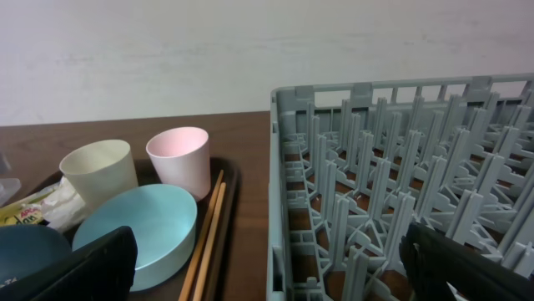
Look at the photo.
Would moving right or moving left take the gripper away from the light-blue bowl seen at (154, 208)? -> right
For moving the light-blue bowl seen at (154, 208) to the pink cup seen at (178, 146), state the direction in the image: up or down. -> up
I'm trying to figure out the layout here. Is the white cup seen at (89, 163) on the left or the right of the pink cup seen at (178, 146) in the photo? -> left
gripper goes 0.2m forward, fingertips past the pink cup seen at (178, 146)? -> no
